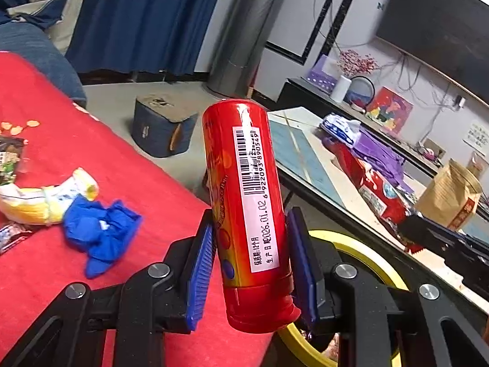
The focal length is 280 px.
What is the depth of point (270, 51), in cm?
247.4
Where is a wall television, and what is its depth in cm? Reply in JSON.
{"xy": [458, 37], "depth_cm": 148.7}
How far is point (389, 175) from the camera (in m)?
0.984
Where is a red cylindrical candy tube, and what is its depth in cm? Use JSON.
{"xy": [245, 209], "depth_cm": 10.2}
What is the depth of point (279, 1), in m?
2.118
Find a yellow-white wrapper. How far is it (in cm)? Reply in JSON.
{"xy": [45, 200], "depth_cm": 18.8}
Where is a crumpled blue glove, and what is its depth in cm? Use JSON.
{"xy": [100, 227], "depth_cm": 20.3}
